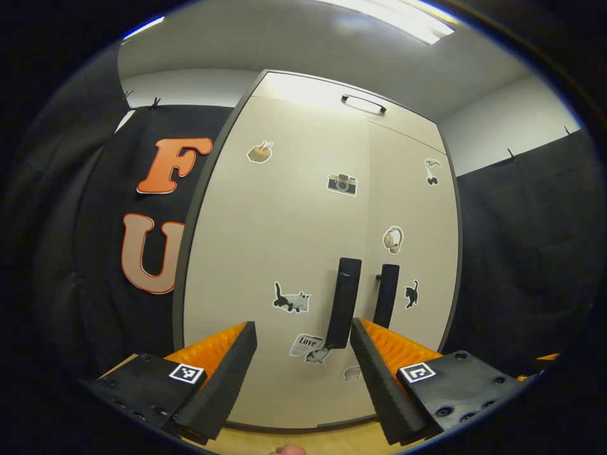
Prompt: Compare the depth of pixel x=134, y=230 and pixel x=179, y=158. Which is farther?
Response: pixel x=179, y=158

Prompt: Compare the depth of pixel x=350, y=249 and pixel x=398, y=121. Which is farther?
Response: pixel x=398, y=121

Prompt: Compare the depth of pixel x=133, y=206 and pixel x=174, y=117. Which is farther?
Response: pixel x=174, y=117

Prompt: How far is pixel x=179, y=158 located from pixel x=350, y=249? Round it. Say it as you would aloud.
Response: eighty-one centimetres

